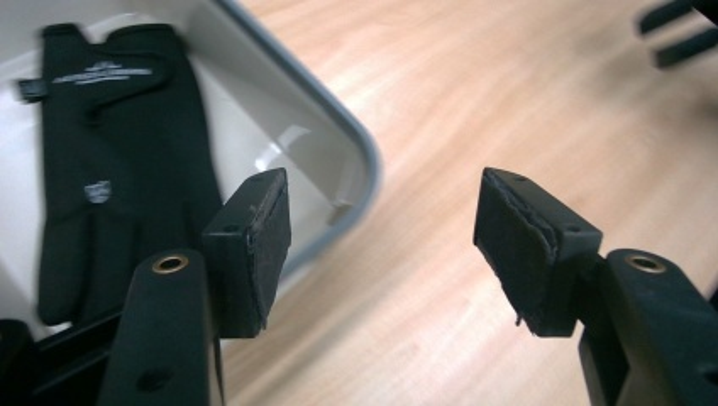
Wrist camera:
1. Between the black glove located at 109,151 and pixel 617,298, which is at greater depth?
black glove located at 109,151
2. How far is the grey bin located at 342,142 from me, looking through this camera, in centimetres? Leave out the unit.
21.4
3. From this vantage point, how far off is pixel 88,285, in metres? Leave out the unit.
0.214
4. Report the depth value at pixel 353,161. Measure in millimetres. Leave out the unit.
212
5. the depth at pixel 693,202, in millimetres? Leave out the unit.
331
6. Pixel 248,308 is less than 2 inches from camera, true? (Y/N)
N
